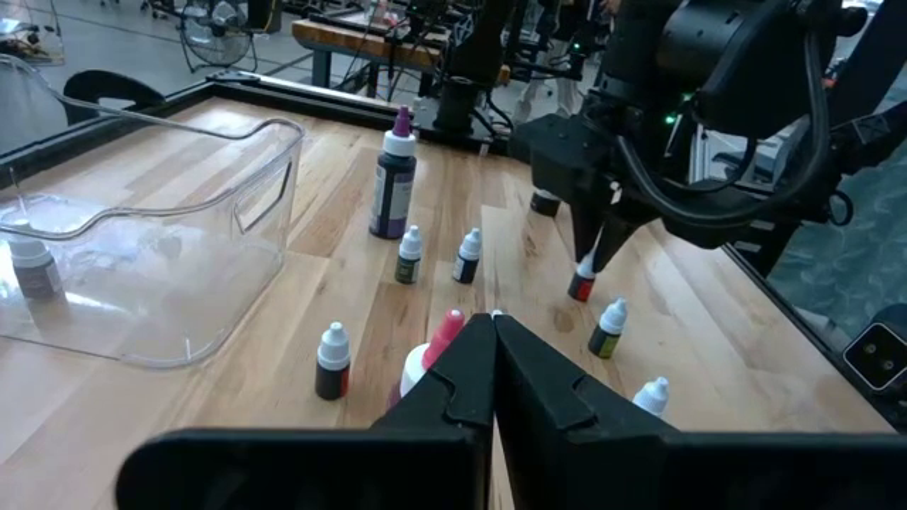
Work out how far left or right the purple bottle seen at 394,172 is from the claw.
0.065 metres left.

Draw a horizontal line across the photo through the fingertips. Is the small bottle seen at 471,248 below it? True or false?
False.

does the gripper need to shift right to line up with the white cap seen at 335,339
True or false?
False.

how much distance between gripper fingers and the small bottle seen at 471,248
~0.273 metres.

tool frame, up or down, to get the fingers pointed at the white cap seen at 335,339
Down.

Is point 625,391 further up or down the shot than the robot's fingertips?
Down.

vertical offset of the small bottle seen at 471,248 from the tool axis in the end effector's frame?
0.066 metres down.

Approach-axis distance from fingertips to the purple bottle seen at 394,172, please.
~0.303 metres.

